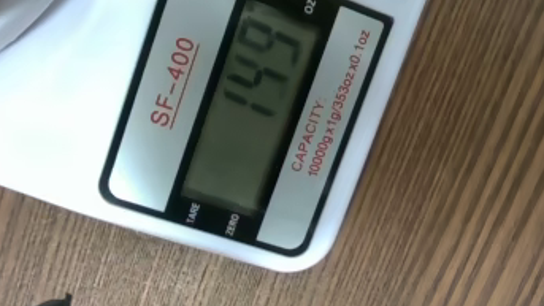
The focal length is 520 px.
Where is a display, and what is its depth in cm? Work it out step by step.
Pixel: (270, 53)
Edge pixels: (218, 206), (283, 13)
Size in the image = √((283 − 218)² + (206 − 13)²) = 204 px
Actual size ≈ 5.1 cm
Distance = focal length × actual size ÷ size in the image = 520 × 5.1 ÷ 204 = 13.0 cm
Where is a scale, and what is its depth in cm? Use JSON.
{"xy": [175, 110], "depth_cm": 12.7}
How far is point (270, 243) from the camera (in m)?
0.136
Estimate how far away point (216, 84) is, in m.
0.127
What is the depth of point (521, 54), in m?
0.150
